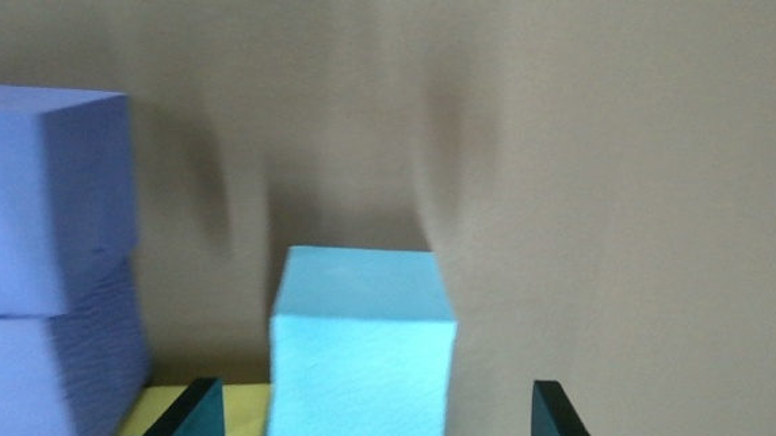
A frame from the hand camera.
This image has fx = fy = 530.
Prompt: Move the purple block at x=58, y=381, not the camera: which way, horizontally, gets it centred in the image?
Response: right

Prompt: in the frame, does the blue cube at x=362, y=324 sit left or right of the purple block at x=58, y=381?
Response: right

